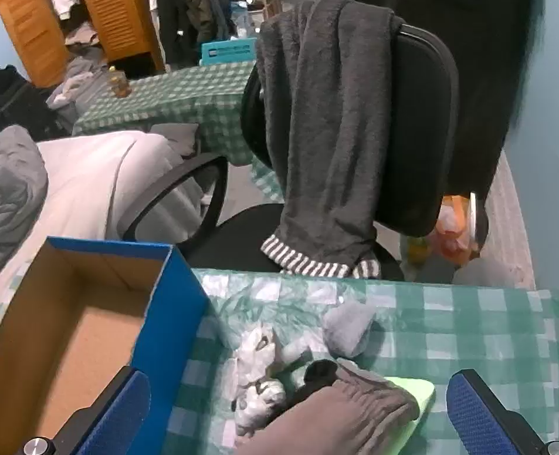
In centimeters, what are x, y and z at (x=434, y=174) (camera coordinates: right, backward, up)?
(23.0, -50.5, 8.4)

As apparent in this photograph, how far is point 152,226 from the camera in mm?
1245

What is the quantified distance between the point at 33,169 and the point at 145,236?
55.1 centimetres

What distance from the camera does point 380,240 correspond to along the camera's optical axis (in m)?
1.178

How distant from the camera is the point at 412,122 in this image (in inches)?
20.75

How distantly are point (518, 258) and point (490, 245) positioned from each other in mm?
259

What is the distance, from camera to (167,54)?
2065 millimetres

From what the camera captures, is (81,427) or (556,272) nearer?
(81,427)

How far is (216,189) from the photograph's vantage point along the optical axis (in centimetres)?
84.7

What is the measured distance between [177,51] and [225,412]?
2.208 meters

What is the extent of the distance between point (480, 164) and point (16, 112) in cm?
217.1

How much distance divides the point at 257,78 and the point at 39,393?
25.91 inches

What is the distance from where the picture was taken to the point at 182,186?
139.4 centimetres

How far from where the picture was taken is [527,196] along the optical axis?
2.485 feet

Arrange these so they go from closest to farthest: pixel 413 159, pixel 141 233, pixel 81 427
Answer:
1. pixel 81 427
2. pixel 413 159
3. pixel 141 233

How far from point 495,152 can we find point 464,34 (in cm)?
41.3

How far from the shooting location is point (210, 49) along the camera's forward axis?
1.912 metres

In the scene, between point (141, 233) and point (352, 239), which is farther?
point (141, 233)

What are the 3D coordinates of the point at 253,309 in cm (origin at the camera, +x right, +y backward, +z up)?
(-3.2, -42.4, -9.7)

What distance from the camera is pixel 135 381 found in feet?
0.312

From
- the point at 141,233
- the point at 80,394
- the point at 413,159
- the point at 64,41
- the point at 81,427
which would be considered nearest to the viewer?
the point at 81,427

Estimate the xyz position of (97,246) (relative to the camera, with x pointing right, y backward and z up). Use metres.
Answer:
(-0.220, -0.400, -0.017)

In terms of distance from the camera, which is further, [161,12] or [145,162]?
[161,12]
